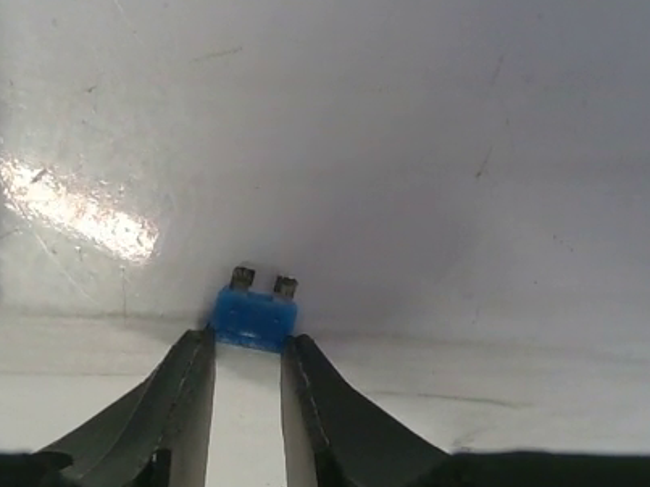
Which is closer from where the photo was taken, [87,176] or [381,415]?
[381,415]

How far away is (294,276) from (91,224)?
0.155ft

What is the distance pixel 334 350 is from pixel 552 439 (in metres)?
0.068

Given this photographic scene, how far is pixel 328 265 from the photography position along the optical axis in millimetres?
146

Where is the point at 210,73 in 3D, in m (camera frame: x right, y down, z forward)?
(-0.023, -0.034, 0.126)

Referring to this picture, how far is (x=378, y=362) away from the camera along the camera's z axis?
15.9cm

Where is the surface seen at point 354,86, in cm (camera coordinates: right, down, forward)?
(0.6, -3.1, 13.0)

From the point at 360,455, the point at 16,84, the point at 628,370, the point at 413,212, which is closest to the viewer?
the point at 360,455

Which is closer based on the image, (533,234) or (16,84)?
(16,84)

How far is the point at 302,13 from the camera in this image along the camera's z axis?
123 mm

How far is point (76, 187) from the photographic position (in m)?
0.132

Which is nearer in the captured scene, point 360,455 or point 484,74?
point 360,455

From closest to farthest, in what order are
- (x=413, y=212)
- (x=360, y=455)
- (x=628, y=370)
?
(x=360, y=455)
(x=413, y=212)
(x=628, y=370)

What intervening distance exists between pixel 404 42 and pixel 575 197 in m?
0.052

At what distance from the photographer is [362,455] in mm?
77

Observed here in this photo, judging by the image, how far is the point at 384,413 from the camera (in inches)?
3.74

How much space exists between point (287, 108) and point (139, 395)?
0.065m

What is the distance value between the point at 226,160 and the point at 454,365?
0.253 ft

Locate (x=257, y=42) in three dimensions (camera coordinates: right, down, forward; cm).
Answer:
(-1.3, -3.9, 12.4)

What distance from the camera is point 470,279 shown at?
0.152 m

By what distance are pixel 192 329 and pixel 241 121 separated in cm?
5.2

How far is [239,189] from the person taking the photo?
13.6 centimetres

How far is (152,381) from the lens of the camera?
4.14 inches
